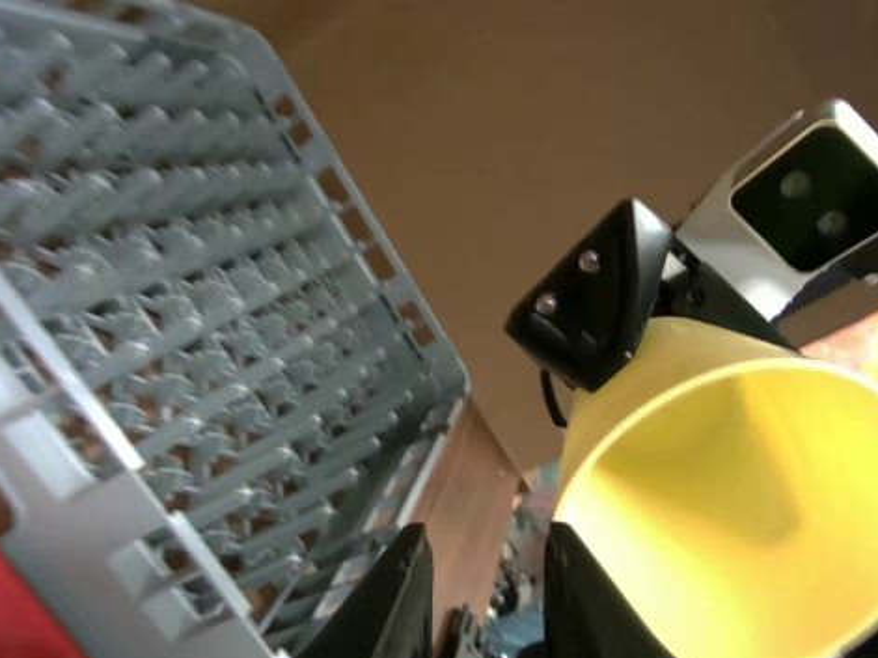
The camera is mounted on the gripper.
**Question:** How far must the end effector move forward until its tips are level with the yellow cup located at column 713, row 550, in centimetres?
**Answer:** Roughly 2.8 centimetres.

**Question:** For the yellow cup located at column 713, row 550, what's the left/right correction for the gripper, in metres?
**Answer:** My estimate is 0.049 metres to the right.

